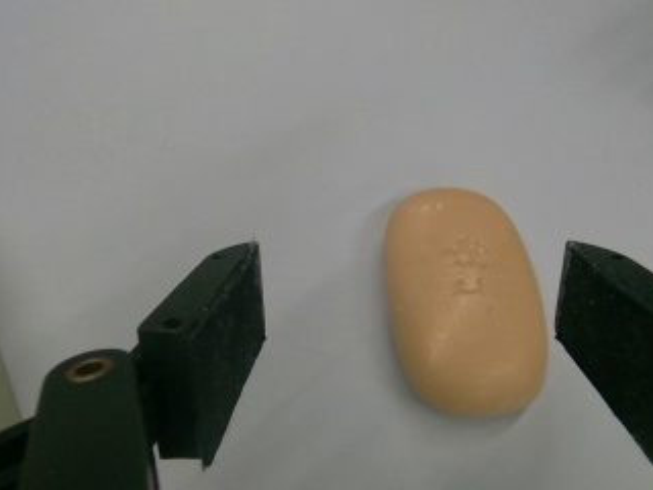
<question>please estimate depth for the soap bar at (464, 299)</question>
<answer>0.149 m</answer>
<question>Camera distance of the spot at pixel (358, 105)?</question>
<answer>0.232 m</answer>
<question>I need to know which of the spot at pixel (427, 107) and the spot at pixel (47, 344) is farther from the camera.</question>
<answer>the spot at pixel (427, 107)</answer>
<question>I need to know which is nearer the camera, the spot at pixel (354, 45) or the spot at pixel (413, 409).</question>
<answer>the spot at pixel (413, 409)</answer>
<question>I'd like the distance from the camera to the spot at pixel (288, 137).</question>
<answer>0.220 m</answer>
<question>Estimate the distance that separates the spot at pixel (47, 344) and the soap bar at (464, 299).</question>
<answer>0.151 m</answer>
